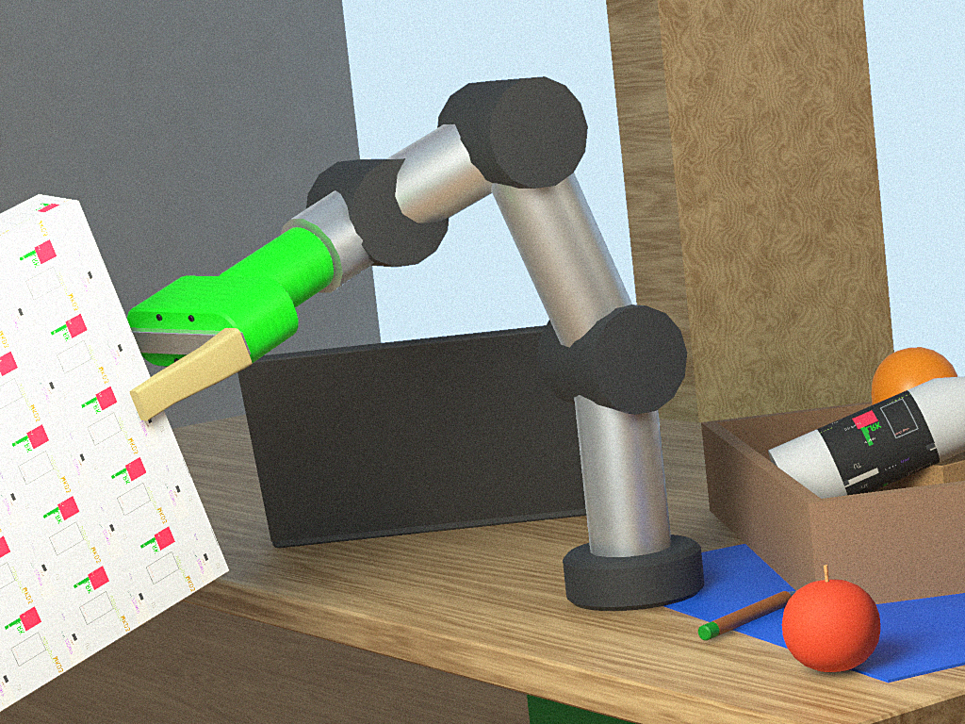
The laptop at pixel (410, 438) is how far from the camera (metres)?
The depth of the laptop at pixel (410, 438) is 2.11 m.
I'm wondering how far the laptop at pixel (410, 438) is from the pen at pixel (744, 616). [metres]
The estimated distance from the laptop at pixel (410, 438) to the pen at pixel (744, 616) is 0.48 m.
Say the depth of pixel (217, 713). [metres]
The estimated depth of pixel (217, 713) from the camera is 4.91 m.
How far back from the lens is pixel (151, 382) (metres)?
From the lens, pixel (151, 382) is about 1.60 m away.
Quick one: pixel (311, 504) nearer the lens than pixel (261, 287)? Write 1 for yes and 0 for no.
0
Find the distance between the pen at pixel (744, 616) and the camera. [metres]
The pen at pixel (744, 616) has a depth from the camera of 1.70 m.
